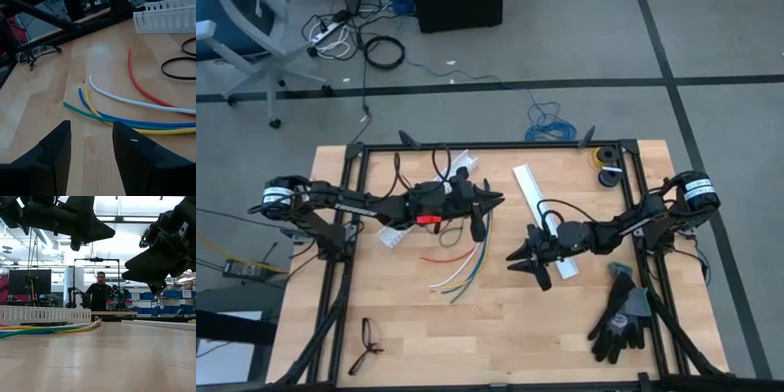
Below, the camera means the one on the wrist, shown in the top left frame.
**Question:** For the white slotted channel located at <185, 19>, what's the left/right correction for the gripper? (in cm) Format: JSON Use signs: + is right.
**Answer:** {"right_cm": 19.1}

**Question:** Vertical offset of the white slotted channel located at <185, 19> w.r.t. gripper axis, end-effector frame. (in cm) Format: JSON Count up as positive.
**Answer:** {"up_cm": 7.6}

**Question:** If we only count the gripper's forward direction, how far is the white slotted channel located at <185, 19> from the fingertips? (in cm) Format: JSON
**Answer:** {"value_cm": 24.9}

